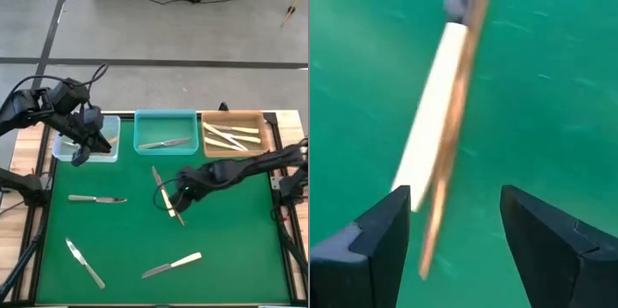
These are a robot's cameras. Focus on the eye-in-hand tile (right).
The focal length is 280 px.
Q: What is the remaining forward travel for the fingers to reach the cream handle seen at (430,116) in centimetres?
A: 6.6
Q: Figure out the distance from the fingertips to the gold stem seen at (450,136). Measure in centimetres.
A: 6.7
Q: Lining up with the cream handle seen at (430,116) — what's the left/right and up/down move for the gripper in centimetres?
A: left by 1.4, then up by 1.9
